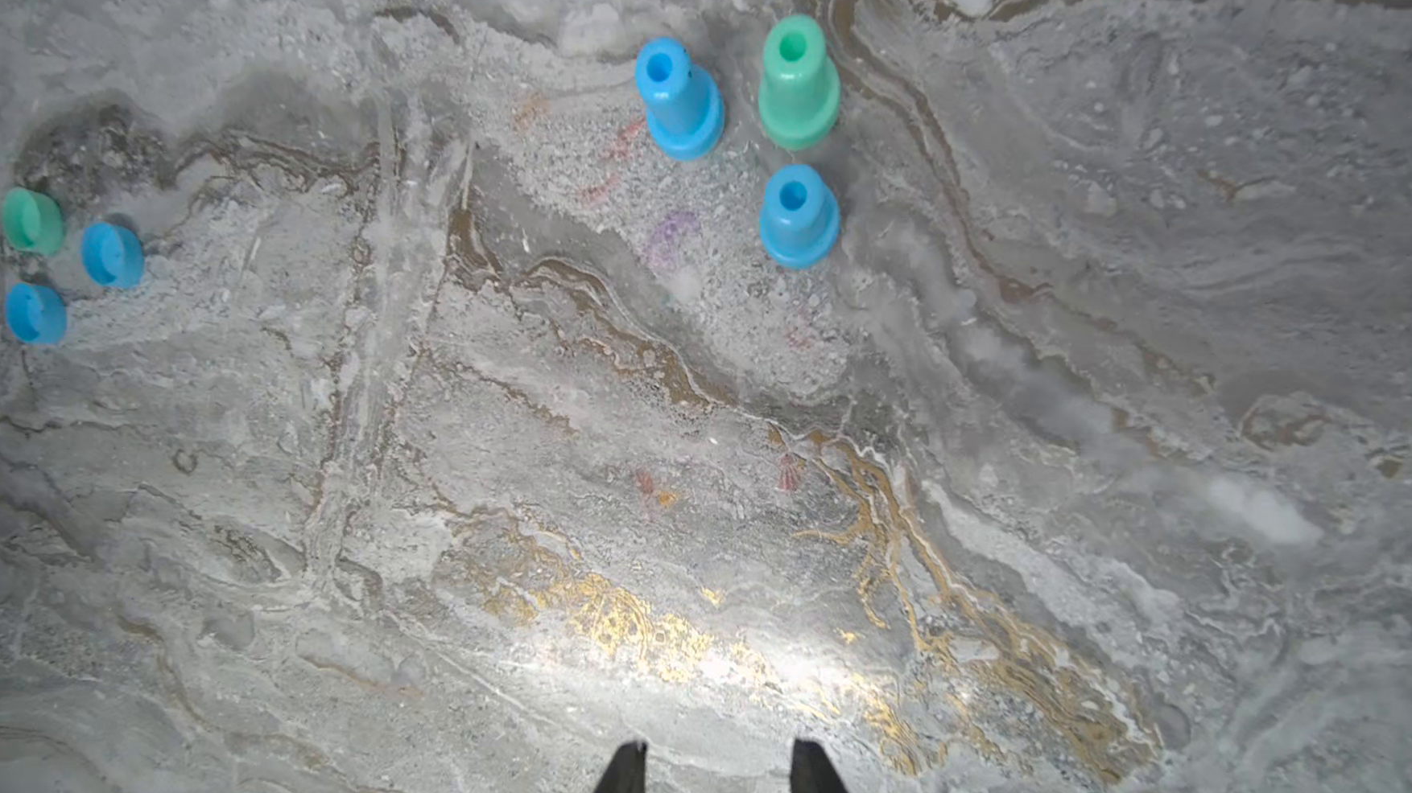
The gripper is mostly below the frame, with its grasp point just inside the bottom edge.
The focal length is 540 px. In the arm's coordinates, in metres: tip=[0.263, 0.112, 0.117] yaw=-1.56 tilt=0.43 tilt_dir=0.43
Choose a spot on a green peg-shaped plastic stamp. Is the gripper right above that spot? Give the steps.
Green peg-shaped plastic stamp: at (797, 94)
Spot straight below the gripper: (779, 590)
Gap right in the picture ≈ 0.006 m
Gap up in the picture ≈ 0.148 m
Picture right, in the arm's axes = (cos(yaw), sin(yaw)) = (cos(-1.56), sin(-1.56)) = (0.011, -1.000)
Picture up, in the arm's axes = (-sin(yaw), cos(yaw)) = (1.000, 0.011)
Move = gap right × picture right + gap up × picture up = 0.006 × (0.011, -1.000) + 0.148 × (1.000, 0.011) = (0.148, -0.004) m
Goal = tip + move = (0.263, 0.112) + (0.148, -0.004) = (0.411, 0.108) m
Length of the move = √(0.148² + (-0.004)²) = 0.148 m
Lined up (within 0.02 m)? 0.148 ≥ 0.02, so no
